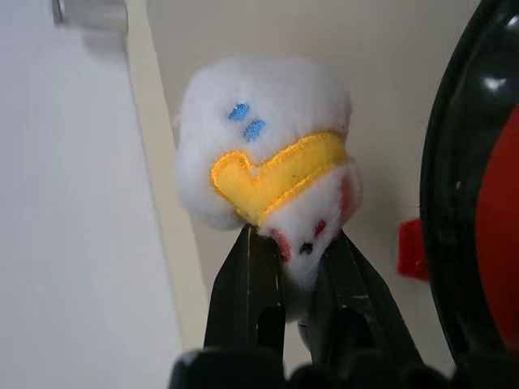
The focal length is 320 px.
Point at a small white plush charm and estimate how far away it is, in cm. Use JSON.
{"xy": [263, 161], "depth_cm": 7.0}
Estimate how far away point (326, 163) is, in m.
0.07
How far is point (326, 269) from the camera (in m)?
0.07
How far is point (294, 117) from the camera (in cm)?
6.9
